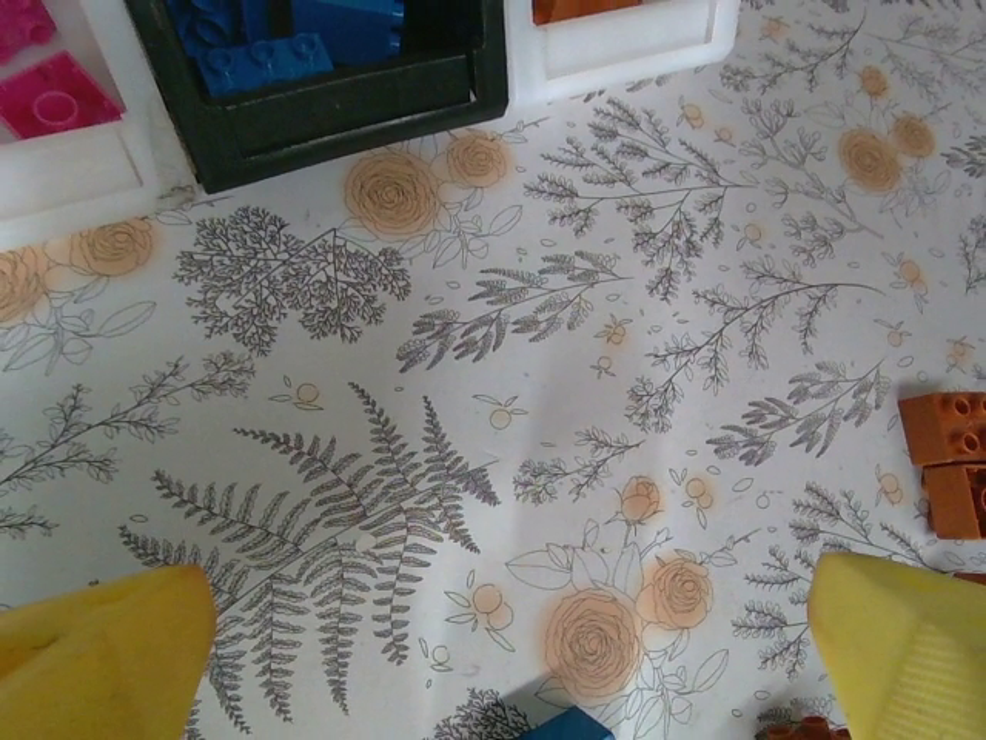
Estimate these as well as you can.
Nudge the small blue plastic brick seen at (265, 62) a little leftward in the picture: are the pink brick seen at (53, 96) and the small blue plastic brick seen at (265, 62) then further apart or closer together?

closer together

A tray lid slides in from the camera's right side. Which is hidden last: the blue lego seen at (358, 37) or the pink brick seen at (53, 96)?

the pink brick

